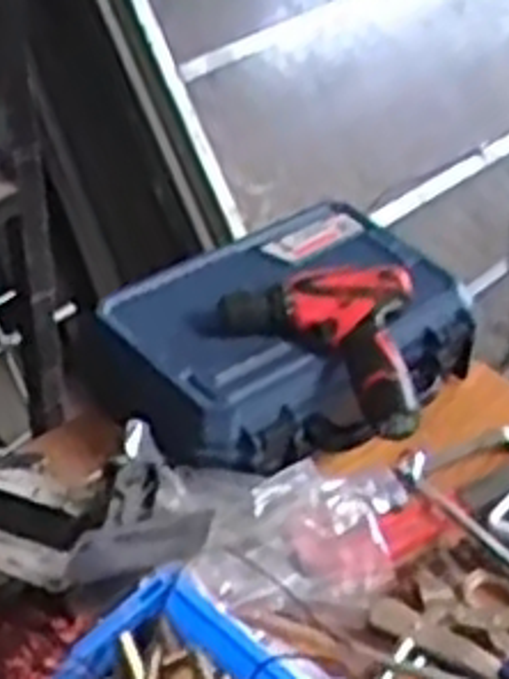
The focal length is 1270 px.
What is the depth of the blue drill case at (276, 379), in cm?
127.4
